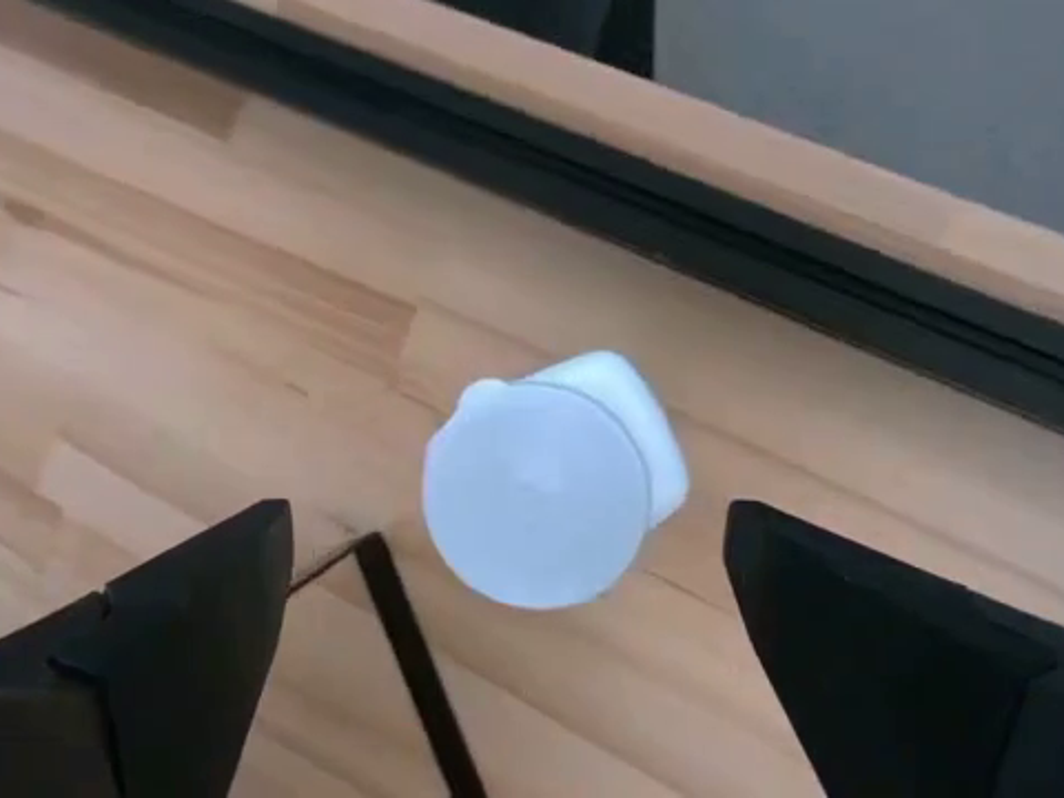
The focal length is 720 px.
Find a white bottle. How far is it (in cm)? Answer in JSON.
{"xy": [555, 464], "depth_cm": 11.9}
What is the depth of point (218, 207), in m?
0.225
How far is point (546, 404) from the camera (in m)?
0.119
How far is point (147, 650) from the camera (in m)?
0.065
